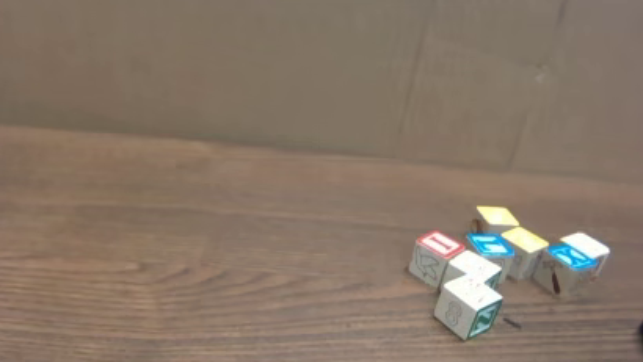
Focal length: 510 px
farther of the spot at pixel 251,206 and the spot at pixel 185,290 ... the spot at pixel 251,206
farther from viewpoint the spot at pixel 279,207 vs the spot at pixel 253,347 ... the spot at pixel 279,207
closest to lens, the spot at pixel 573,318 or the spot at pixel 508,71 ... the spot at pixel 573,318
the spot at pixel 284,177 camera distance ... 55.6 cm
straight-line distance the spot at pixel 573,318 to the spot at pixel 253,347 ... 25.1 cm
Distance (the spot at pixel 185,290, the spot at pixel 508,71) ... 44.7 cm
